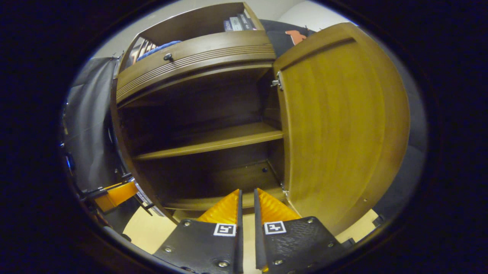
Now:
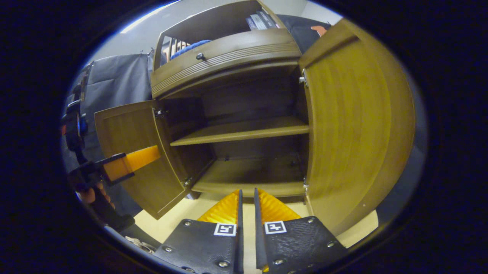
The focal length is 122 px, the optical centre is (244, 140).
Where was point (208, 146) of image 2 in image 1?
[174, 160]
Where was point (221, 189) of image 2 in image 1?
[195, 205]
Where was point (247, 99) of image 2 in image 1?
[212, 107]
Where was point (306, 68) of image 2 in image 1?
[281, 70]
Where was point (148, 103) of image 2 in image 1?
[112, 111]
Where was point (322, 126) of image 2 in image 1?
[300, 130]
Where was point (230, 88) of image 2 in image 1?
[195, 95]
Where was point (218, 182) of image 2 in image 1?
[189, 197]
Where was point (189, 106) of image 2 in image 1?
[152, 116]
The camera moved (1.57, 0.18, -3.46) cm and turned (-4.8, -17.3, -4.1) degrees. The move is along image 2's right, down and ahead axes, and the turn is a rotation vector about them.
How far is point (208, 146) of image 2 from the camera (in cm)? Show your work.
In image 1: (174, 160)
Lens distortion: too large to triangulate
Depth: about 78.4 cm
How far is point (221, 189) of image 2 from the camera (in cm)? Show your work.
In image 1: (195, 205)
Lens distortion: too large to triangulate
Depth: about 51.3 cm
